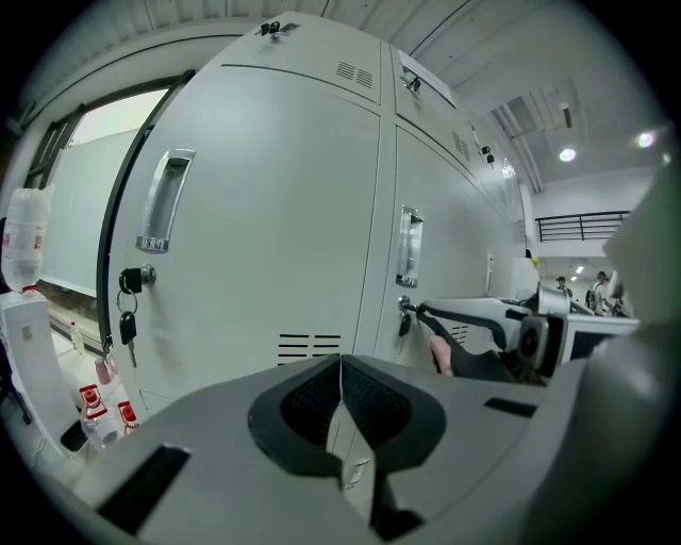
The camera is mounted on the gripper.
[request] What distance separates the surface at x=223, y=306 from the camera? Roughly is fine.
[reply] Close to 13 centimetres.
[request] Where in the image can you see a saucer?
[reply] This photo doesn't show any saucer.
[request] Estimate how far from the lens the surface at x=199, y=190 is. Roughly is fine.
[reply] Looks like 12 centimetres.
